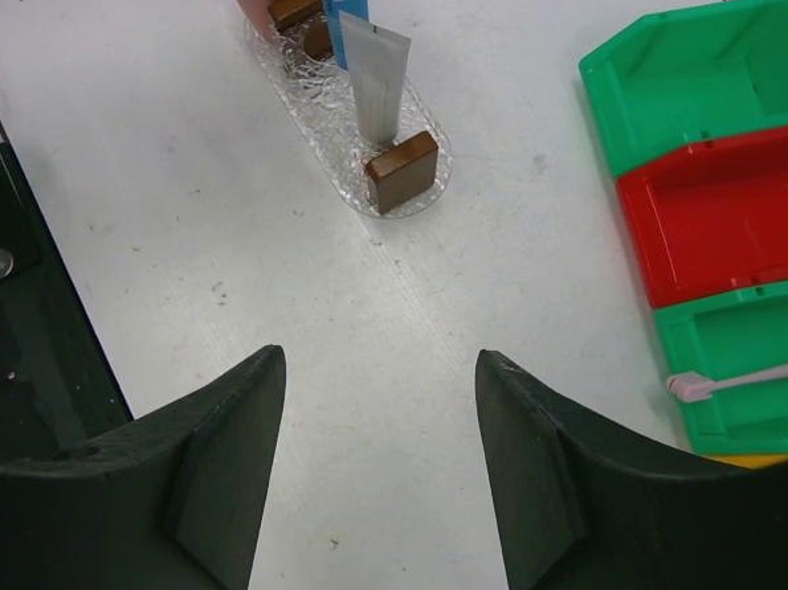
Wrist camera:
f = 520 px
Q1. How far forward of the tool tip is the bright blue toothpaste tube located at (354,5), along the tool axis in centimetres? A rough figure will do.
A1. 30 cm

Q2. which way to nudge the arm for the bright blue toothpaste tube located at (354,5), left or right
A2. left

